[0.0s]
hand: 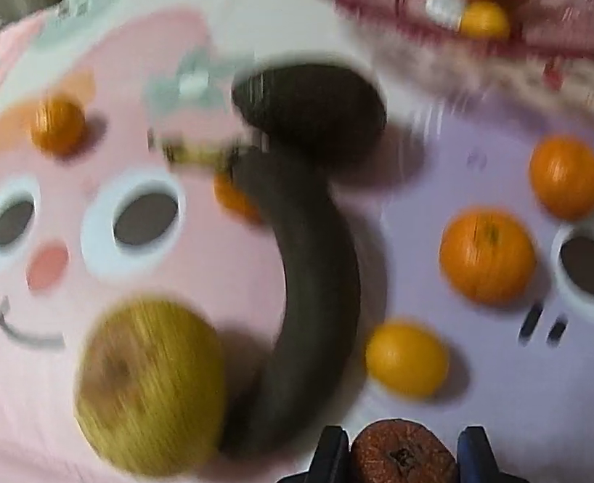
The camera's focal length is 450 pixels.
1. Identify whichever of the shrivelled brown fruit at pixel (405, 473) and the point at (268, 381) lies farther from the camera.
The point at (268, 381) is deeper.
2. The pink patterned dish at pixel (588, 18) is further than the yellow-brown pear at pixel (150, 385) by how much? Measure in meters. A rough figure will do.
Estimated 0.12 meters.
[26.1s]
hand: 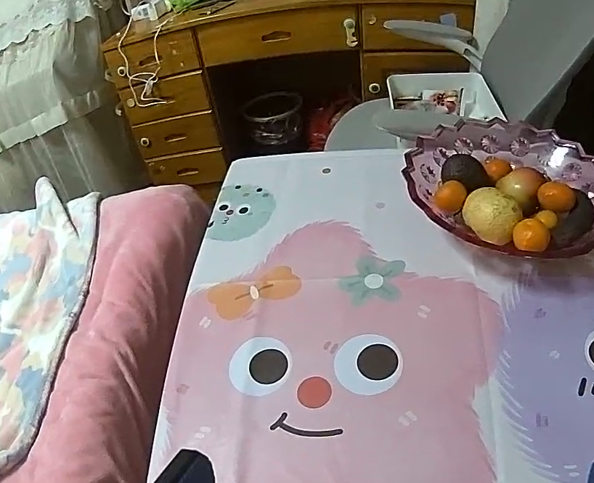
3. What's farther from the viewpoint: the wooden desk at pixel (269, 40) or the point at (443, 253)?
the wooden desk at pixel (269, 40)
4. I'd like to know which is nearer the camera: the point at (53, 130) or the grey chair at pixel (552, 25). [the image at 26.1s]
the grey chair at pixel (552, 25)
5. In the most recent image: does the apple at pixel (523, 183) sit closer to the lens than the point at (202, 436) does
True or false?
false
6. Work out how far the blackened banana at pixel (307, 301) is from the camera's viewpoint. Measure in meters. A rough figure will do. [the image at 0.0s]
Depth: 0.18 meters.
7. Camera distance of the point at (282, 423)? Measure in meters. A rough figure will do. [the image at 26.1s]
Close to 0.40 meters.
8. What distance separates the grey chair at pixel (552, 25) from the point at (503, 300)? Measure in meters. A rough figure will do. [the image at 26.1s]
~0.60 meters
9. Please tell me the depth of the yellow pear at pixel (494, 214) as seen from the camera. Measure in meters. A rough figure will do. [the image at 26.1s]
That's 0.45 meters.
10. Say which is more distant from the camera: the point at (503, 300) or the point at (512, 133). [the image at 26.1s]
The point at (512, 133) is further away.
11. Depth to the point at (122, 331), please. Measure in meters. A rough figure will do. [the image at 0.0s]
The camera is 0.15 meters from the point at (122, 331).
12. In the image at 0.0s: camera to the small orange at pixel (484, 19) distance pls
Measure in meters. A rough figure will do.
Roughly 0.25 meters.
